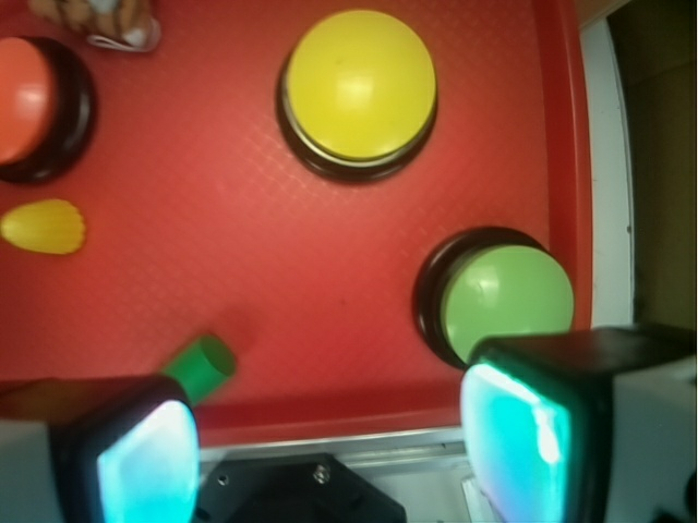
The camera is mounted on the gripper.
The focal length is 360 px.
Query: Depth reading at pixel (592,145)? [centimeters]
Result: ~21.6 cm
Query: What's the depth to pixel (548,213)? [centimeters]
Result: ~21.2 cm
Query: What's the depth of pixel (127,58) in this frame? [centimeters]
Result: ~19.7 cm
Query: What's the distance to pixel (89,232) from the camera position? [centimeters]
Result: ~20.6 cm
Query: Roughly how far is pixel (76,251) from pixel (89,232) in the actual scene? [centimeters]
Result: ~1.4 cm
Query: What distance separates pixel (423,305) from the camera? [centimeters]
Result: ~20.4 cm
